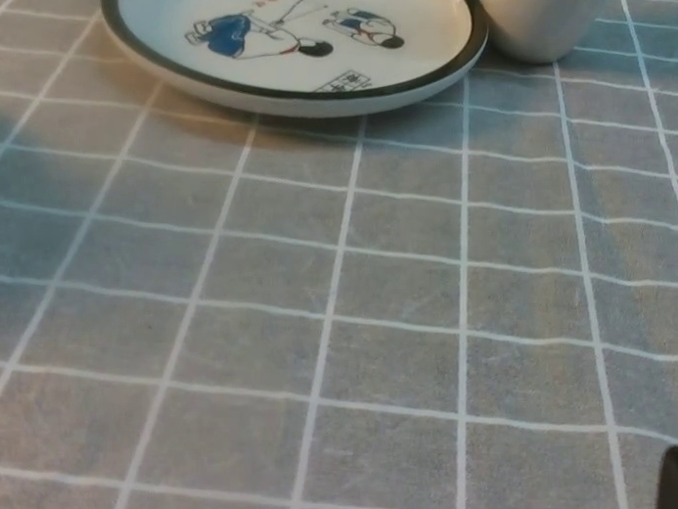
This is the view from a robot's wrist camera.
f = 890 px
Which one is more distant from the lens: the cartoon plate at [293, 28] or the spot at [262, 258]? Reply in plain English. Between the cartoon plate at [293, 28] and the spot at [262, 258], the object deeper in the scene is the cartoon plate at [293, 28].
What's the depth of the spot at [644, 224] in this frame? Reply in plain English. The camera's distance to the spot at [644, 224] comes out to 37.3 cm.
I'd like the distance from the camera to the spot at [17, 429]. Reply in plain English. The camera is separated from the spot at [17, 429] by 27.7 cm.
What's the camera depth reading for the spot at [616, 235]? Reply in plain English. The camera sees the spot at [616, 235] at a depth of 36.6 cm.
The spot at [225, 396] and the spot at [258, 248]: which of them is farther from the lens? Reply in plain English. Seen from the camera, of the spot at [225, 396] and the spot at [258, 248] the further one is the spot at [258, 248].
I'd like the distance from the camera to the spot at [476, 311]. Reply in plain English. The spot at [476, 311] sits 32.6 cm from the camera.
